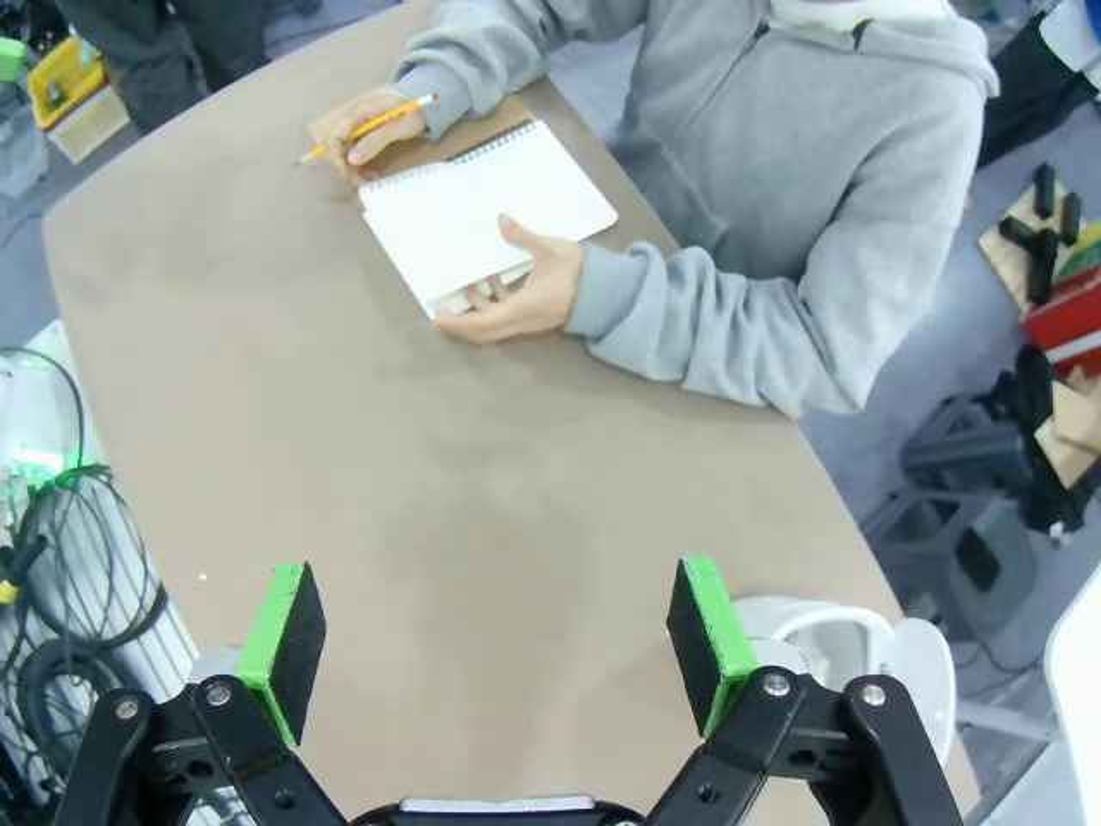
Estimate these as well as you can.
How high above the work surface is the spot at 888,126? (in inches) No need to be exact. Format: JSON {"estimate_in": 8}
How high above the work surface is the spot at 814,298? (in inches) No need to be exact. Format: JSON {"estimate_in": 3}
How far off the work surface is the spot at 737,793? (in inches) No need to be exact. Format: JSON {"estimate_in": 18}
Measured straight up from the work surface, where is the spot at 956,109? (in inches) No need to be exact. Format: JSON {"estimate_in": 10}
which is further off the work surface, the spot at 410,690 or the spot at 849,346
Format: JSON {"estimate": "spot at 849,346"}
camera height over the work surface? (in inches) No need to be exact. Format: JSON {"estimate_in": 21}
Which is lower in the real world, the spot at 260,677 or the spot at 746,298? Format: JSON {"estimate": "spot at 746,298"}
